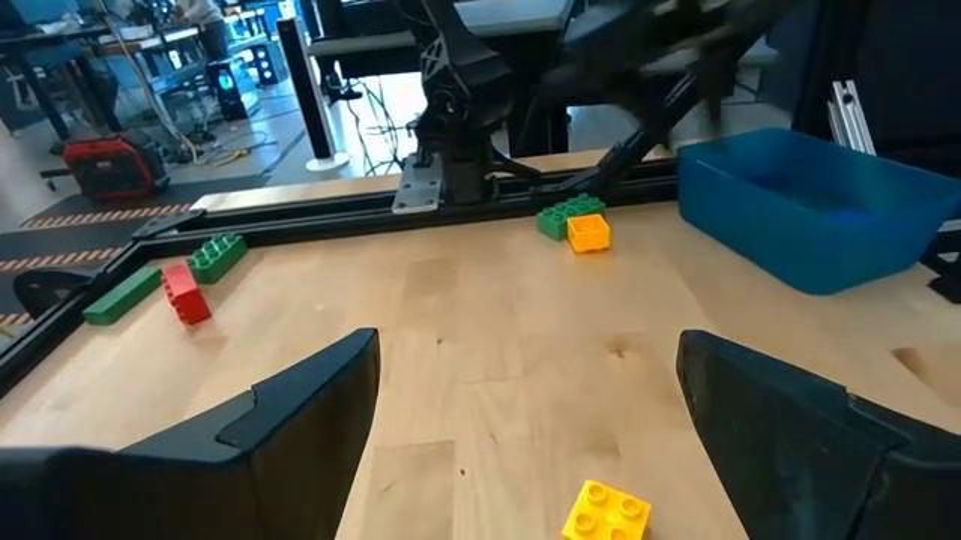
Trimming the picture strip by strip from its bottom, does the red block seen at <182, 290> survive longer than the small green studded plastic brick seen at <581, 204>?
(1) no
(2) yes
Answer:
1
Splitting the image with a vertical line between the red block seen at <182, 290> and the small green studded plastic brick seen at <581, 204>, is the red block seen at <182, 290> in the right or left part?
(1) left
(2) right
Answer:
1
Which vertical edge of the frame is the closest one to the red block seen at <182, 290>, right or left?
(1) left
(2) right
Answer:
1
